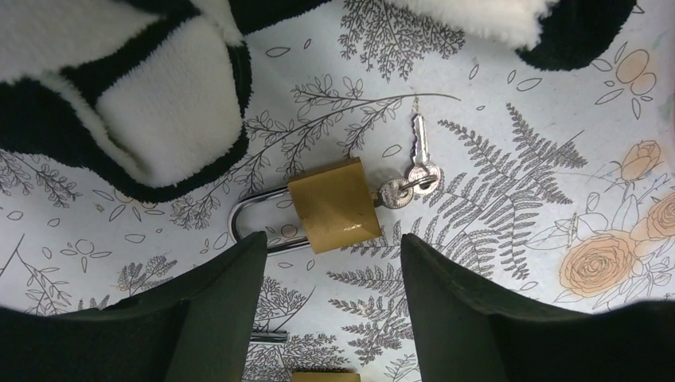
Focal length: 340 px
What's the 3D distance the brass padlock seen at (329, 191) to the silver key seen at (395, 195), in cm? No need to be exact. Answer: 3 centimetres.
